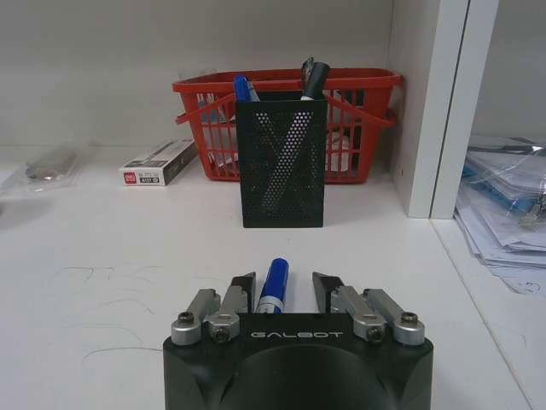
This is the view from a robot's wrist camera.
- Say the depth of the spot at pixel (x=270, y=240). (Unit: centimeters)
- About 28.1 cm from the camera.
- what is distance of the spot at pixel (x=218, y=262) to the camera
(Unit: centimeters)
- The camera is 25.5 cm from the spot at pixel (x=218, y=262).
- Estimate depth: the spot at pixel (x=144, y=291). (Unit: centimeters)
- About 22.7 cm from the camera.
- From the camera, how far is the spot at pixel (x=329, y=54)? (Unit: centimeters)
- Close to 47.5 cm.
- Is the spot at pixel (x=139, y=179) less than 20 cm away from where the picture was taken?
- no
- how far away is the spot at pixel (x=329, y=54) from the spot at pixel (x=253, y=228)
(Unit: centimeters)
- Roughly 31.1 cm.
